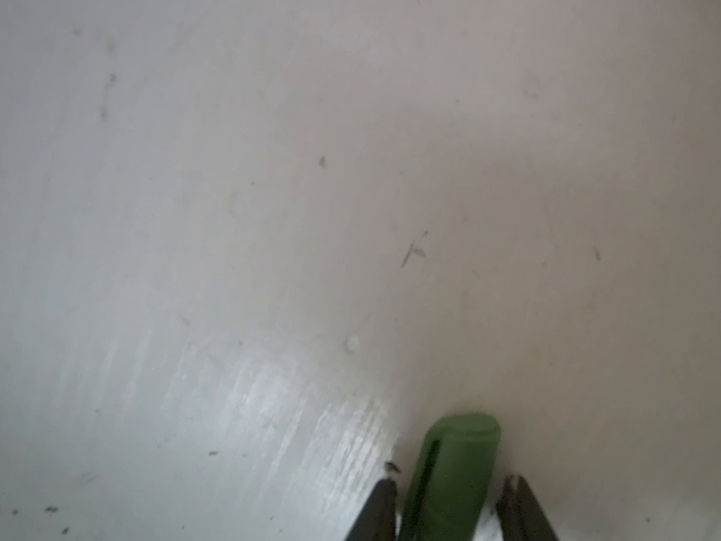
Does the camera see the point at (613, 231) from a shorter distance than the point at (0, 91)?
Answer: Yep.
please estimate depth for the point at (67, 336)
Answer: 4.7 inches.
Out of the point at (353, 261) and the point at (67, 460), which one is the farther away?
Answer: The point at (67, 460).
